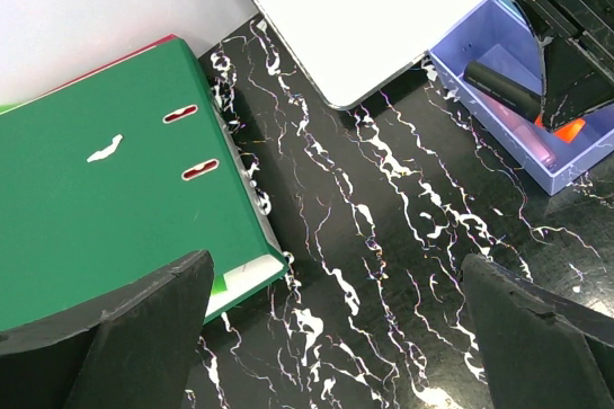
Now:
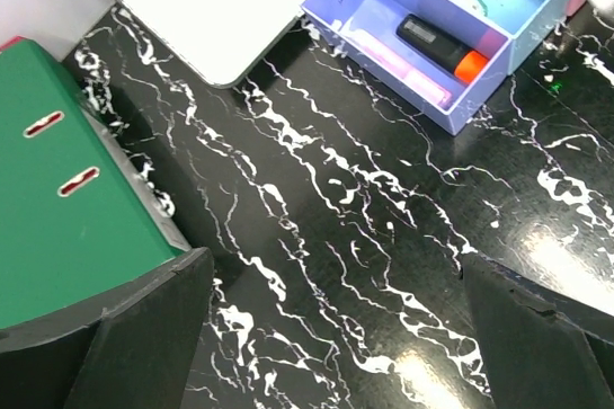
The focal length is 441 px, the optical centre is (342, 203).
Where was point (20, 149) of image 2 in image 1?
[158, 132]
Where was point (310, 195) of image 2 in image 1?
[399, 223]
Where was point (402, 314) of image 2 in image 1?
[467, 355]
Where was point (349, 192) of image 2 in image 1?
[438, 228]
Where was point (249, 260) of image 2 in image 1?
[330, 271]
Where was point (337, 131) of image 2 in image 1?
[436, 169]
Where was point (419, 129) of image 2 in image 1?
[517, 182]
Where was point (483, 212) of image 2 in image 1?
[567, 275]
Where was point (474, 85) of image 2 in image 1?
[584, 153]
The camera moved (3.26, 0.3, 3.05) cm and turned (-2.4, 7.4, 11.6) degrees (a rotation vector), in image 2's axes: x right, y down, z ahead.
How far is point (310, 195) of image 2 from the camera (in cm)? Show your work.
In image 1: (399, 223)
Lens distortion: small
Without the rotation = (399, 223) rotated by (2.4, -7.4, -11.6) degrees = (343, 198)
Disparity in x = 343 - 310 = 33 px
Pixels from centre = 343 - 342 = 1 px
Depth = (focal length × move right - pixels from centre × move ahead) / disparity = (441 × 3.26 - 1 × 3.05) / 33 = (1437.66 - 3.05) / 33 = 1434.61 / 33 = 43.5 cm
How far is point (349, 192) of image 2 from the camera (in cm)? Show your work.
In image 1: (438, 228)
Lens distortion: small
Without the rotation = (438, 228) rotated by (2.4, -7.4, -11.6) degrees = (381, 196)
Disparity in x = 381 - 349 = 32 px
Pixels from centre = 381 - 342 = 39 px
Depth = (focal length × move right - pixels from centre × move ahead) / disparity = (441 × 3.26 - 39 × 3.05) / 32 = (1437.66 - 118.95) / 32 = 1318.71 / 32 = 41.2 cm
